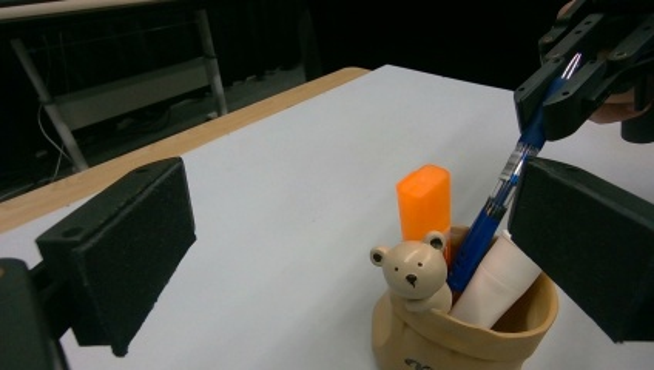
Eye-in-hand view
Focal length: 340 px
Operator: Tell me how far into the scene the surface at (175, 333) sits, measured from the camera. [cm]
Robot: 22.7 cm
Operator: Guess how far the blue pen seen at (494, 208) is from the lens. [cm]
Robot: 17.5 cm
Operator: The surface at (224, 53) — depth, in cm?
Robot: 226.2 cm
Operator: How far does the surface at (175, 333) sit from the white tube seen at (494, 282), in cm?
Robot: 20.4 cm
